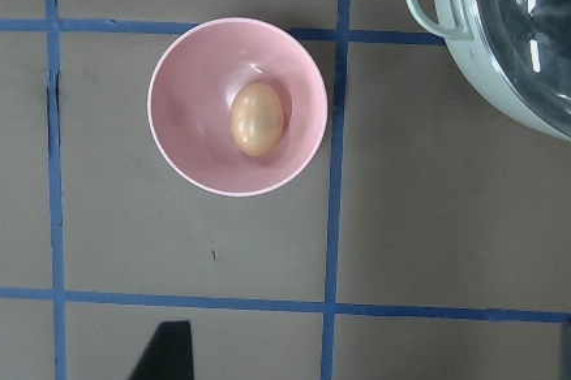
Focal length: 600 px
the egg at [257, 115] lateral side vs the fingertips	Left
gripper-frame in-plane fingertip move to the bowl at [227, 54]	90 mm left; 74 mm up
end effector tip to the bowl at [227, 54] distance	346 mm
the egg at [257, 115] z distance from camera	472 mm
